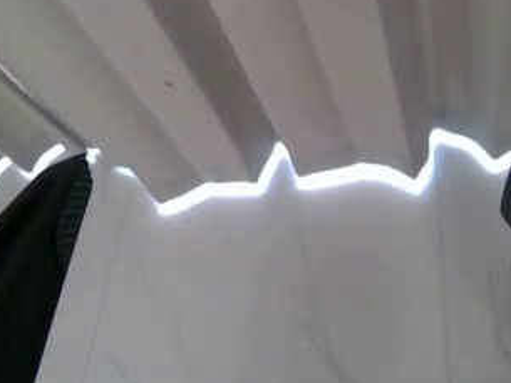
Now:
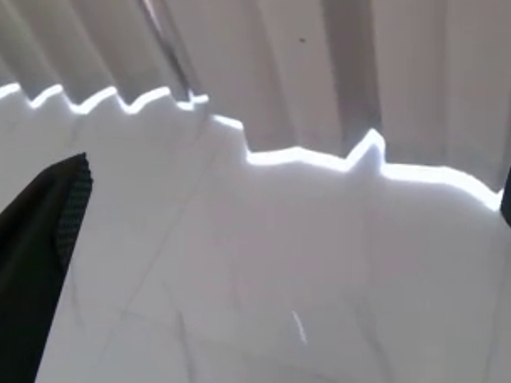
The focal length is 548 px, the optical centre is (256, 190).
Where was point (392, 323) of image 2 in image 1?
[346, 338]
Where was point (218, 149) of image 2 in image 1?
[129, 203]
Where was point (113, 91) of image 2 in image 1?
[7, 161]
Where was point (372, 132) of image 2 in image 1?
[278, 148]
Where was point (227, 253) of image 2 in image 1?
[165, 309]
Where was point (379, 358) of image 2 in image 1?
[342, 379]
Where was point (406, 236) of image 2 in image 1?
[338, 242]
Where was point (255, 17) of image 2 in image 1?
[116, 68]
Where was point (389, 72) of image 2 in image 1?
[271, 87]
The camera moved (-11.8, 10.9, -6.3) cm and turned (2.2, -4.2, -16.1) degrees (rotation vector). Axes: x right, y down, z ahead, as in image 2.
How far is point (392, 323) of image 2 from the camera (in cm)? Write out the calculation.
Same point in image 1: (346, 338)
Lens distortion: small
Without the rotation = (346, 338) rotated by (-2.2, 4.2, 16.1) degrees = (340, 388)
Shift in y = 388 − 323 = 65 px
Pixels from centre = 388 − 190 = 198 px
Depth = (focal length × move down − pixels from centre × move ahead) ÷ shift = (548 × 10.9 − 198 × (-6.3)) ÷ 65 = (5973.2 − (-1247.4)) ÷ 65 = 7220.6 ÷ 65 = 111.1 cm
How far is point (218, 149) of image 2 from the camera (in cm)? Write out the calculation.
Same point in image 1: (129, 203)
Lens distortion: small
Without the rotation = (129, 203) rotated by (-2.2, 4.2, 16.1) degrees = (169, 194)
Shift in x = 169 − 218 = -49 px
Pixels from centre = 169 − 256 = -87 px
Depth = (focal length × move right − pixels from centre × move ahead) ÷ shift = (548 × (-11.8) − (-87) × (-6.3)) ÷ (-49) = (-6466.4 − 548.1) ÷ (-49) = -7014.5 ÷ (-49) = 143.2 cm
